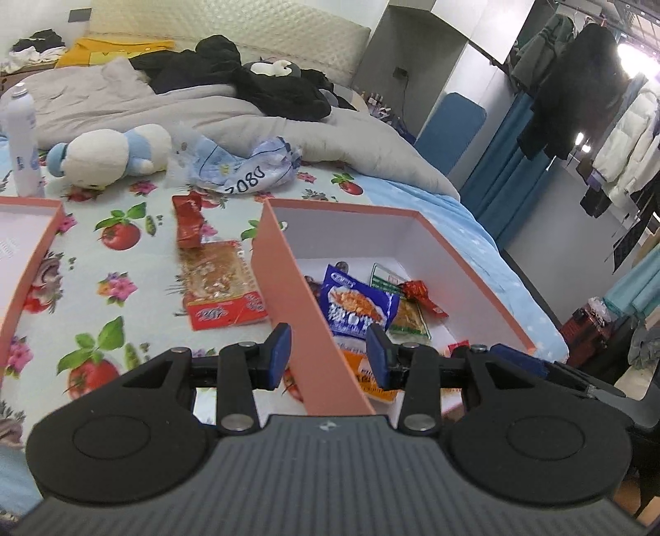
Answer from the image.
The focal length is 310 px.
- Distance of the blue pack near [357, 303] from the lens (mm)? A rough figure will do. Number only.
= 398
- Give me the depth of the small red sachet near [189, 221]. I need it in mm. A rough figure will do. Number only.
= 464
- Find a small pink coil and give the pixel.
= Not in frame
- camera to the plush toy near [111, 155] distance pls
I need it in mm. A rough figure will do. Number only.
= 416
